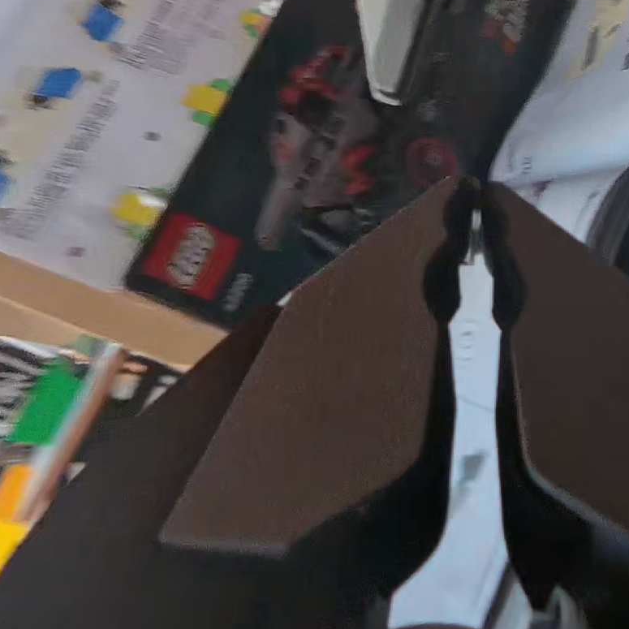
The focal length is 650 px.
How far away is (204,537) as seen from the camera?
7.3 cm

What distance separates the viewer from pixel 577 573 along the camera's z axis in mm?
69

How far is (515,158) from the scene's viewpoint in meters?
0.313

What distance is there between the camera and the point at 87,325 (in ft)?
1.437

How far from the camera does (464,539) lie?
0.770 ft

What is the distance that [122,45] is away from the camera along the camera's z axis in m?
0.480

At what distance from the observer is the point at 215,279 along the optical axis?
303 millimetres

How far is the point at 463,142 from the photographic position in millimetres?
339
